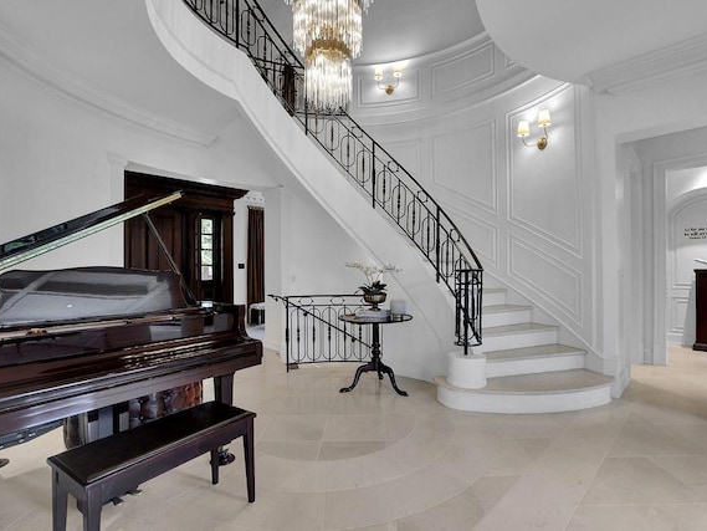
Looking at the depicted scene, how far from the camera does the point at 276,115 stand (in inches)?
162

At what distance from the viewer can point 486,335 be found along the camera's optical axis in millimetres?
3983

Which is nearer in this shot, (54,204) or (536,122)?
(54,204)

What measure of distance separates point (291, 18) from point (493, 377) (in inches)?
219

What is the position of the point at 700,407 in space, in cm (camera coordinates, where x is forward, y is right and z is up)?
(341, 309, -126)

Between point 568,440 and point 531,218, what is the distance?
2636mm

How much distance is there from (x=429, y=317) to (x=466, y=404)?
1.05 m

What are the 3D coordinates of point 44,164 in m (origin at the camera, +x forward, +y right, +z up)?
(3.38, -2.59, 0.84)

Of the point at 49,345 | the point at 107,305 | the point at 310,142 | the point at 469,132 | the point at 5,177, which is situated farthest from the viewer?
the point at 469,132

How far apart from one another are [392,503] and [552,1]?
3.41m

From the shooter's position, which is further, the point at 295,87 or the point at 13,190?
the point at 295,87

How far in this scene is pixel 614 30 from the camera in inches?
117

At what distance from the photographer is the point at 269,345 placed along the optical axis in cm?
589

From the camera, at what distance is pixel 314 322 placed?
5476 mm

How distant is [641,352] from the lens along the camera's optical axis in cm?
492

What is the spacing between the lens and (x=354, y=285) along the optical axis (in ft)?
18.5

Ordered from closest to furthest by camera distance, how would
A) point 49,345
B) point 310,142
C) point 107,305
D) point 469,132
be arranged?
1. point 49,345
2. point 107,305
3. point 310,142
4. point 469,132

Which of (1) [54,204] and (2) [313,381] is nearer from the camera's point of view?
(1) [54,204]

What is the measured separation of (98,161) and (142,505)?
313cm

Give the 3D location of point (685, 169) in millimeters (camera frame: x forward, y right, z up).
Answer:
(5313, 4606, 1328)

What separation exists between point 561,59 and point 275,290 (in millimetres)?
4274

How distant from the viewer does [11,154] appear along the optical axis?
3138 mm

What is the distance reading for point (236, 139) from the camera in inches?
194
